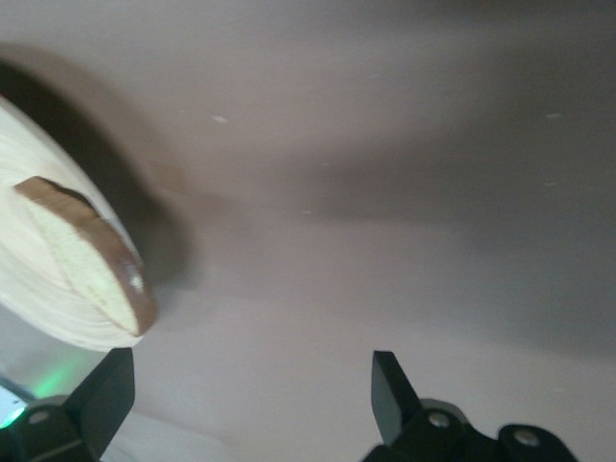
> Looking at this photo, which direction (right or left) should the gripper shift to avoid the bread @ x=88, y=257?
right
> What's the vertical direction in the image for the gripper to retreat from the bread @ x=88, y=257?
down
